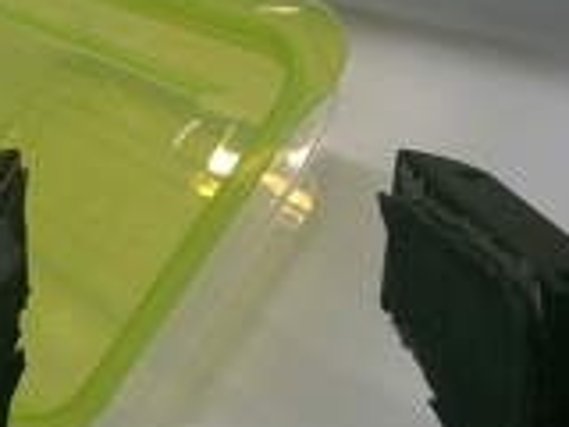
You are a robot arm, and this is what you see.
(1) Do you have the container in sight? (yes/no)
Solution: yes
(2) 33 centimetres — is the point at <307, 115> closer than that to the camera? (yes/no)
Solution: yes
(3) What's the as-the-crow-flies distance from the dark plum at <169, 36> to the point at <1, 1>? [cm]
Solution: can't see any dark plum
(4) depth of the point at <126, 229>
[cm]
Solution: approx. 22.1 centimetres
